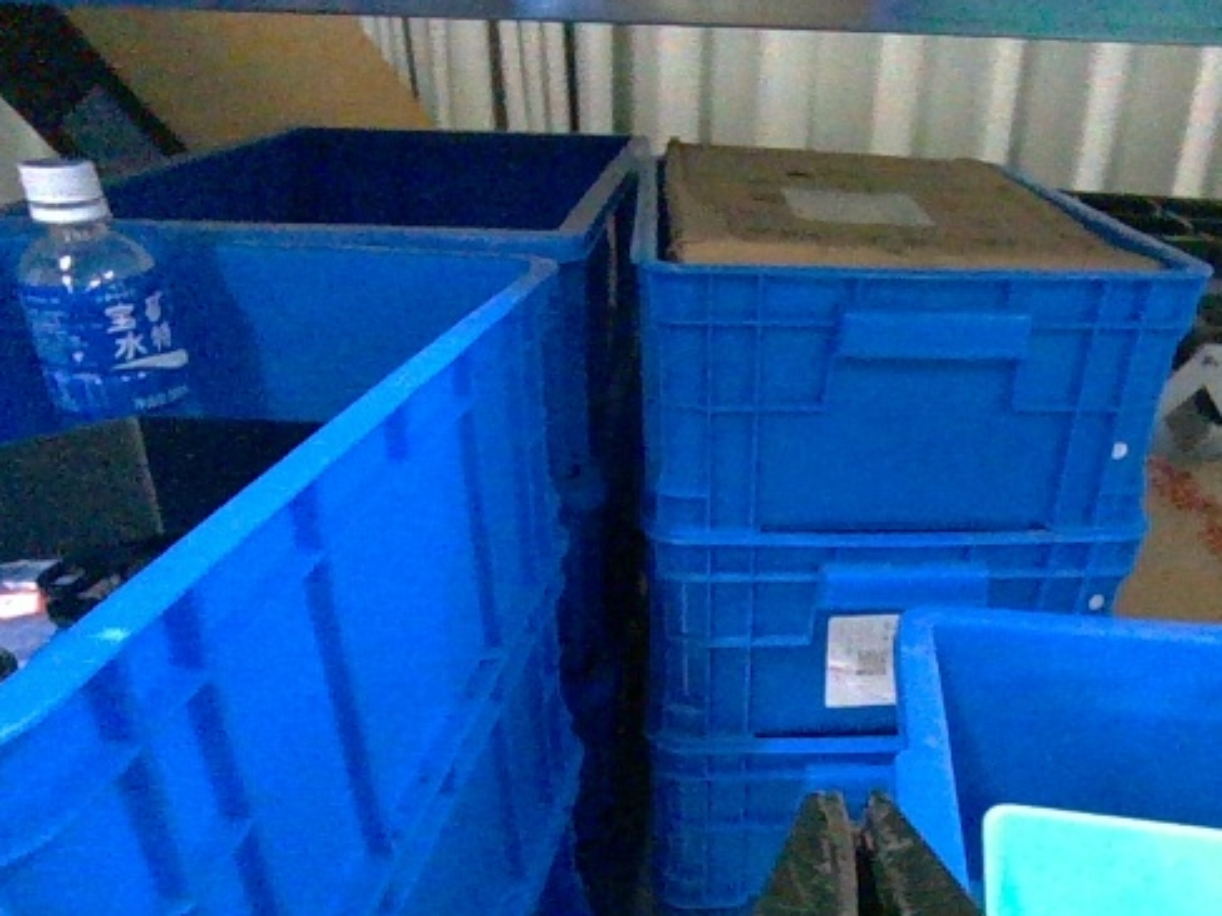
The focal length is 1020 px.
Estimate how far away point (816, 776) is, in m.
0.69
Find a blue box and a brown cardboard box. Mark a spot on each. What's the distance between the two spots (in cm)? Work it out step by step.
Blue box: pixel (821, 397), depth ~ 56.6 cm
Brown cardboard box: pixel (743, 207), depth ~ 66.3 cm
Gap across the image ~ 15.1 cm
Depth gap = 66.3 - 56.6 = 9.7 cm
Total distance = sqrt(gap across the image**2 + depth gap**2) = sqrt(15.1**2 + 9.7**2) = 17.9 cm
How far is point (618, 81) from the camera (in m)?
1.41
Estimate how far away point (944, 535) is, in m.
0.61
